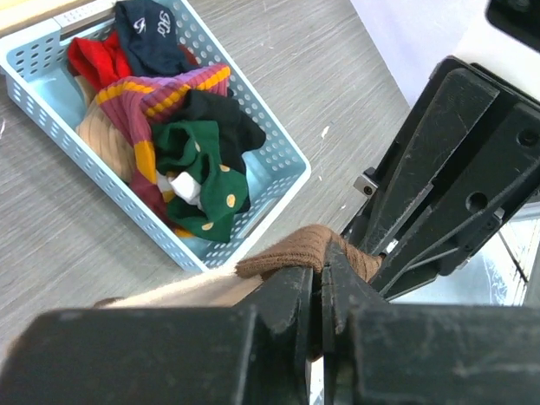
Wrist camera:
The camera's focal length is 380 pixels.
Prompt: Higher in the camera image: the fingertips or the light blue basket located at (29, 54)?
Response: The light blue basket located at (29, 54)

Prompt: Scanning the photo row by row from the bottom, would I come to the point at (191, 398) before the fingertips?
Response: Yes

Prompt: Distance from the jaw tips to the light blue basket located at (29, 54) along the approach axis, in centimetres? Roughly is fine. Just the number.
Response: 24

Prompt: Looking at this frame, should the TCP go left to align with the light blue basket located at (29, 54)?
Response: Yes

